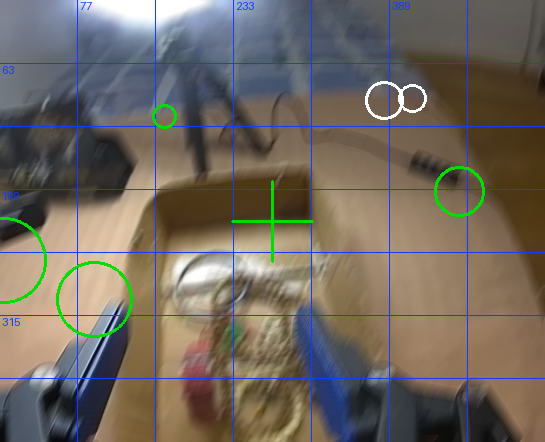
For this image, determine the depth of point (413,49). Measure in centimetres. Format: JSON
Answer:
{"answer_cm": 145.6}
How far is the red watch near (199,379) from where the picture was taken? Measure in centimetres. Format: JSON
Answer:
{"answer_cm": 19.8}
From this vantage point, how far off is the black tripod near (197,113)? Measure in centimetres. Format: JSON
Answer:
{"answer_cm": 36.0}
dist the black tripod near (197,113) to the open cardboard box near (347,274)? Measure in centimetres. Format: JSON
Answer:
{"answer_cm": 23.6}
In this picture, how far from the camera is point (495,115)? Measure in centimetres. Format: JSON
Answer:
{"answer_cm": 111.3}
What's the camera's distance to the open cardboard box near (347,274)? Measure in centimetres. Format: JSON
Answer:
{"answer_cm": 25.9}
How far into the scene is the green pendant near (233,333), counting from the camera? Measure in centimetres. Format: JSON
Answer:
{"answer_cm": 27.6}
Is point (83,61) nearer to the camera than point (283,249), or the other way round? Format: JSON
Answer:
{"answer": "point (283,249)"}
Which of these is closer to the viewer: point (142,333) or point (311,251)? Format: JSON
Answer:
{"answer": "point (142,333)"}
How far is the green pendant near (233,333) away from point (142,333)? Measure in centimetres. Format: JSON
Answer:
{"answer_cm": 7.6}
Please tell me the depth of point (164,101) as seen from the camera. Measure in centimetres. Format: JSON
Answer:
{"answer_cm": 61.3}
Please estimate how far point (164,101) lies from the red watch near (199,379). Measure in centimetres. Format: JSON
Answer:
{"answer_cm": 55.7}
